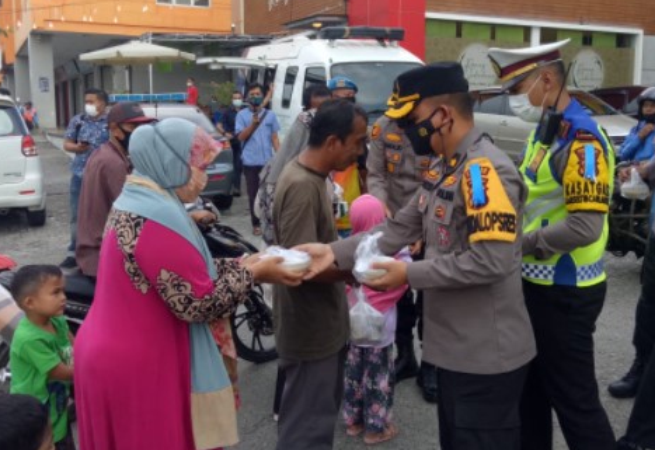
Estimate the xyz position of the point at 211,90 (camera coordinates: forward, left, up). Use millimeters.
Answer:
(21093, 3459, 4002)

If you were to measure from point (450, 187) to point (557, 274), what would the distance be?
2.32 ft

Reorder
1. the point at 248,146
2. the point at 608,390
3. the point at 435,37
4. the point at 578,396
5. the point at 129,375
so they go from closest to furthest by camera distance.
the point at 129,375
the point at 578,396
the point at 608,390
the point at 248,146
the point at 435,37

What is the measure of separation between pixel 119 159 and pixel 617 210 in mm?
4626

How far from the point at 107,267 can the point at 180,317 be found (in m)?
0.28

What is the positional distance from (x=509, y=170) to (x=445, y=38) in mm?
14178

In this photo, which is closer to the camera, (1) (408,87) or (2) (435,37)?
(1) (408,87)

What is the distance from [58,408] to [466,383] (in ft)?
5.57

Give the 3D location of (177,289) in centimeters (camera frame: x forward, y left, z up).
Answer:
(214, 45, -19)

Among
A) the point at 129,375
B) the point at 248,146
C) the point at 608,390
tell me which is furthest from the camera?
the point at 248,146

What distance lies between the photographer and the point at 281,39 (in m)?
12.4

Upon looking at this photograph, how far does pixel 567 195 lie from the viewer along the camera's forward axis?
2754 mm

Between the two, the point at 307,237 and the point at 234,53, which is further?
the point at 234,53

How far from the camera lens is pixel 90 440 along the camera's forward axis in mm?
2311

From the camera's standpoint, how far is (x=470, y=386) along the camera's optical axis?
244 cm

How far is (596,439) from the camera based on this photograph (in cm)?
280

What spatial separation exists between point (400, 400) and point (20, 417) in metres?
2.62

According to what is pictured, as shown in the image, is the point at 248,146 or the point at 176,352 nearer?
the point at 176,352

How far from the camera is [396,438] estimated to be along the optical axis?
149 inches

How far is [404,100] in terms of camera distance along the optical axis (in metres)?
2.52

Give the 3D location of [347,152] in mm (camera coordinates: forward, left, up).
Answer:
(3022, -84, 310)

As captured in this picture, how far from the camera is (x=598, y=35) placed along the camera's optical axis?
58.1 feet

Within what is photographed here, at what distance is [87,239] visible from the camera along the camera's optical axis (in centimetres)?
447
